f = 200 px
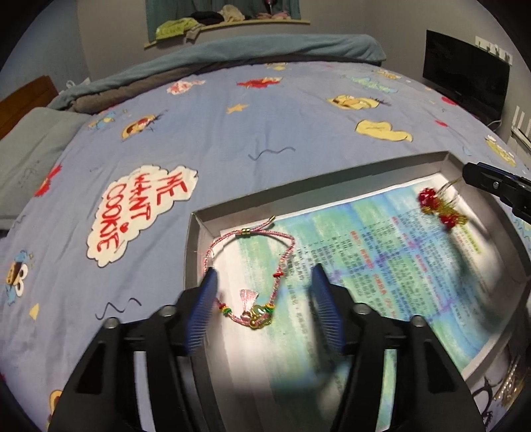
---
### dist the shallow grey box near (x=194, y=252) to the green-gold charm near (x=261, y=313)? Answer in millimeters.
That's roughly 62 mm.

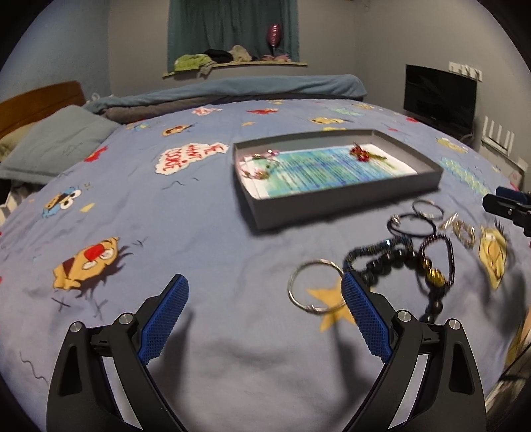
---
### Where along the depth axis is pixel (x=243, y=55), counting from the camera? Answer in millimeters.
Somewhere near 1803 mm.

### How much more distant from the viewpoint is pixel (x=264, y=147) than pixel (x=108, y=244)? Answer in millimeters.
Approximately 151 mm.

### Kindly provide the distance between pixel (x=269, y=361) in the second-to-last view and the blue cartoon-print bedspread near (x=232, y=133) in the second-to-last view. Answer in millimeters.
About 288 mm apart.

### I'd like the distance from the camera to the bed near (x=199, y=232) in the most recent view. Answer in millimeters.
About 199 mm.

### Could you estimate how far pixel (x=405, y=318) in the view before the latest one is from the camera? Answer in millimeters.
Roughly 106 mm from the viewpoint.

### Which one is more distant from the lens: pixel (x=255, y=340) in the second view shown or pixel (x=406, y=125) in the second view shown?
Probably pixel (x=406, y=125) in the second view shown.

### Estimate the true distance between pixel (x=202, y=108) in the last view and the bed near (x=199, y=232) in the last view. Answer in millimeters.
It's about 905 mm.

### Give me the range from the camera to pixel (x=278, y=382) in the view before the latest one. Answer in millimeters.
Somewhere near 95 mm.

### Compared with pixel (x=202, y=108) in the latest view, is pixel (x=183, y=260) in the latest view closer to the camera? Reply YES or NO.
YES.

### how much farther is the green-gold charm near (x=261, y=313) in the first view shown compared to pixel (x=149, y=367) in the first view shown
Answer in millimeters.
Roughly 80 mm farther from the camera.

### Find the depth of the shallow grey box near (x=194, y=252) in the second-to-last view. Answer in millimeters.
The camera is 135 mm from the shallow grey box near (x=194, y=252) in the second-to-last view.

